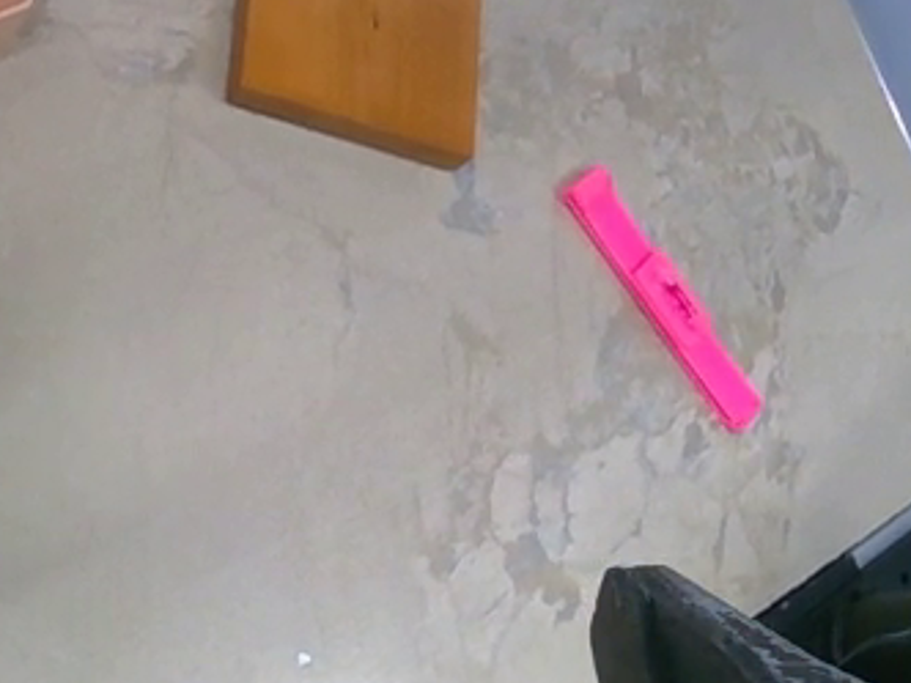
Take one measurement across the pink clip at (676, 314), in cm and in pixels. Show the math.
Physical span ≈ 15.9 cm
Endpoints: (580, 180), (753, 420)
Apparent span = √((753 − 580)² + (420 − 180)²) = 296 px
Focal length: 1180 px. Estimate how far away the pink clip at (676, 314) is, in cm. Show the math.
Depth = focal length × physical span / apparent span = 1180 × 15.9 / 296 = 63.4 cm
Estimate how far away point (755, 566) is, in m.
0.617
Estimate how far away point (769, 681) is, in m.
0.108
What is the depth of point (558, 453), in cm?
57.2
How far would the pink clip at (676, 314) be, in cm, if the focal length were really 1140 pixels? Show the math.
Depth = focal length × physical span / apparent span = 1140 × 15.9 / 296 = 61.2 cm
